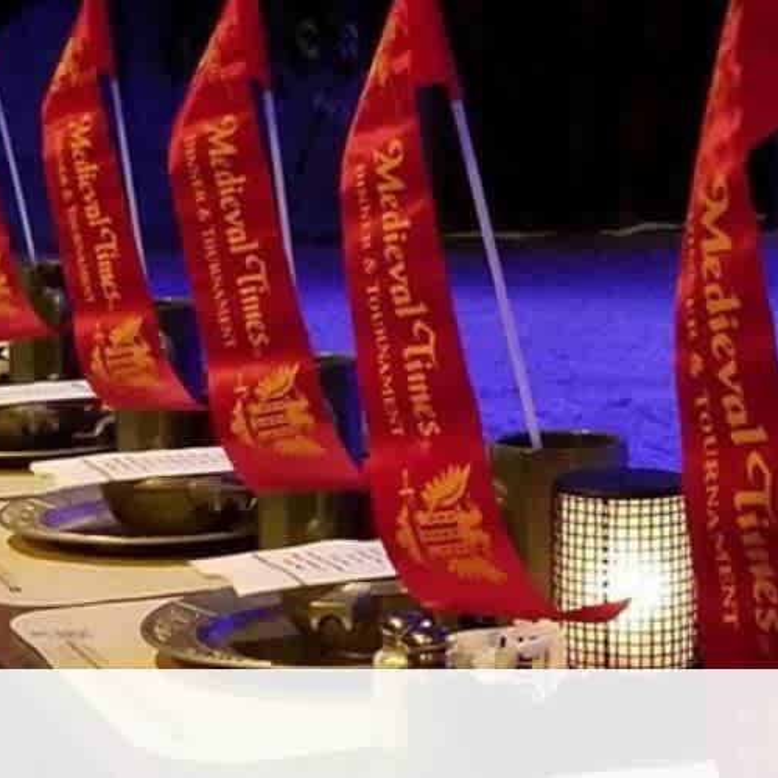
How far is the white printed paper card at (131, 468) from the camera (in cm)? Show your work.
Edge pixels: (35, 476), (228, 457)
Actual span ≈ 18.0 cm
Apparent span = √((228 - 35)² + (476 - 457)²) = 194 px
Focal length ≈ 2290 px
Depth = focal length × actual span / apparent span = 2290 × 18.0 / 194 = 212.5 cm
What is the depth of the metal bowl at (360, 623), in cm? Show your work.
Edge pixels: (292, 624), (423, 612)
Actual span ≈ 9.5 cm
Apparent span = √((423 - 292)² + (624 - 612)²) = 132 px
Depth = focal length × actual span / apparent span = 2290 × 9.5 / 132 = 164.8 cm
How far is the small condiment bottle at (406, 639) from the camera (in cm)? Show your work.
Edge pixels: (371, 657), (441, 657)
Actual span ≈ 4.3 cm
Apparent span = 441 - 371 = 70 px
Depth = focal length × actual span / apparent span = 2290 × 4.3 / 70 = 140.7 cm
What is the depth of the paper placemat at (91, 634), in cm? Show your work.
Edge pixels: (10, 626), (171, 600)
Actual span ≈ 12.4 cm
Apparent span = √((171 - 10)² + (626 - 600)²) = 163 px
Depth = focal length × actual span / apparent span = 2290 × 12.4 / 163 = 174.2 cm
